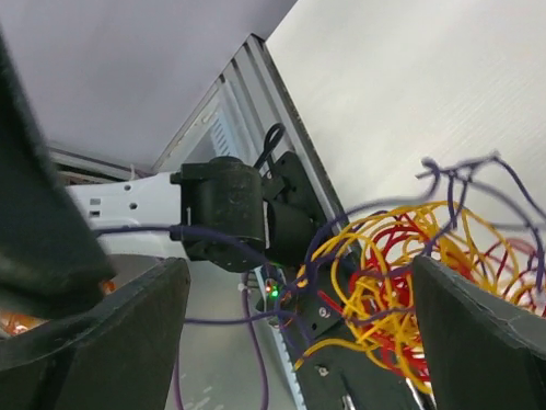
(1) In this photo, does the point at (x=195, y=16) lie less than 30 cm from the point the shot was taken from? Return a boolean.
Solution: False
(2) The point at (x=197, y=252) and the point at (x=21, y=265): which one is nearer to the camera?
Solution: point at (x=21, y=265)
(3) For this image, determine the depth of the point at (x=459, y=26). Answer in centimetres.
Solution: 40.1
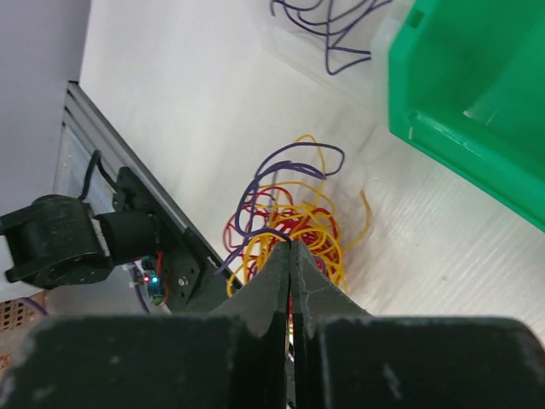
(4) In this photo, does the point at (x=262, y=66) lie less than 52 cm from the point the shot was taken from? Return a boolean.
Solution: True
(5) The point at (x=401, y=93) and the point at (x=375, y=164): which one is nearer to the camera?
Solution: point at (x=401, y=93)
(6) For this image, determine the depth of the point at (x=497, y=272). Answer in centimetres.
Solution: 21.5
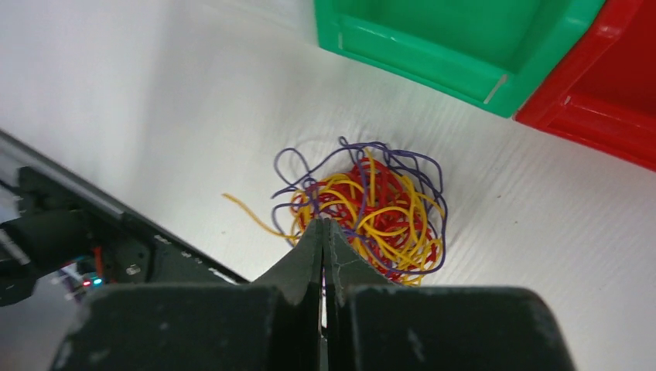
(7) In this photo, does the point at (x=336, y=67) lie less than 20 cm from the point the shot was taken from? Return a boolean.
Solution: False
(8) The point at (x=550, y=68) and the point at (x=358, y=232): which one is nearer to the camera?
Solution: point at (x=550, y=68)
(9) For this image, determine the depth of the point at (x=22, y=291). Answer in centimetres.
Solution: 29.4
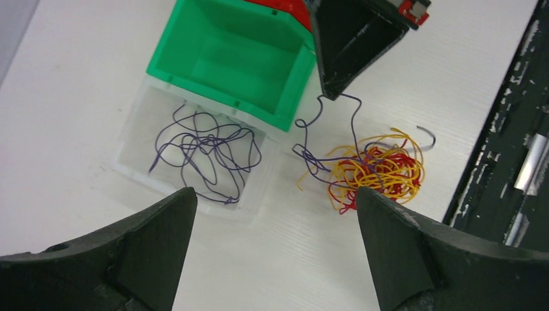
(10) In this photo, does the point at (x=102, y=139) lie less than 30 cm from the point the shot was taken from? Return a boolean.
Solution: False
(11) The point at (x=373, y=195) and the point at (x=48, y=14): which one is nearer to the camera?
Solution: point at (x=373, y=195)
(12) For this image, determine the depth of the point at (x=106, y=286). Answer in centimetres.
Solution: 7.2
